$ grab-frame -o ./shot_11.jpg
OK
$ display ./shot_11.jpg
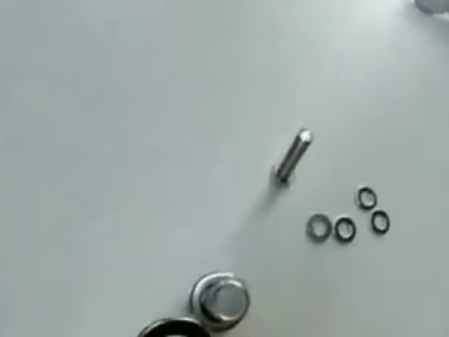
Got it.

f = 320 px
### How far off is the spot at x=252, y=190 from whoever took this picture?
about 22.9 cm

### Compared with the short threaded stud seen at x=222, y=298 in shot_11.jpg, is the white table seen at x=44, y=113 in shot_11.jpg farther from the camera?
yes

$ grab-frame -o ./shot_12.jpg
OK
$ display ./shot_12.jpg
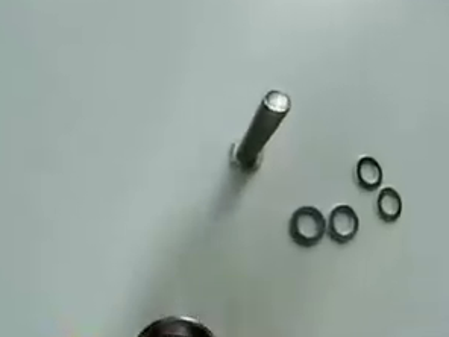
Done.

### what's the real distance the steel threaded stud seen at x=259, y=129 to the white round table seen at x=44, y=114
about 11.8 cm

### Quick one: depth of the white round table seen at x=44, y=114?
about 15.5 cm

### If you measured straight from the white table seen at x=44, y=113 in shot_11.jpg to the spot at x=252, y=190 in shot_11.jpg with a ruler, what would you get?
about 18.6 cm

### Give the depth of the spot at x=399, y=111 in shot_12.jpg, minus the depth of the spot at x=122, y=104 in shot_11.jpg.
-6.8 cm

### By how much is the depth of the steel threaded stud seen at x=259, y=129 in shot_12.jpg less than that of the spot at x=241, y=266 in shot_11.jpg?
8.9 cm

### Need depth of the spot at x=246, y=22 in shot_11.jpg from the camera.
about 30.1 cm

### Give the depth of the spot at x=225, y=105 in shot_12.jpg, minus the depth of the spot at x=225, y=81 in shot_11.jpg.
-9.9 cm

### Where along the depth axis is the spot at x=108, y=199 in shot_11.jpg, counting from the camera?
about 21.8 cm

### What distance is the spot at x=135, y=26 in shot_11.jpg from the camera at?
about 29.1 cm

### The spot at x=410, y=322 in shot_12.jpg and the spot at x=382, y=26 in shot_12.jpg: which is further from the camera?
the spot at x=382, y=26 in shot_12.jpg

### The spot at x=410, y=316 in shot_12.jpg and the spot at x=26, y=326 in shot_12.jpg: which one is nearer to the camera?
the spot at x=26, y=326 in shot_12.jpg

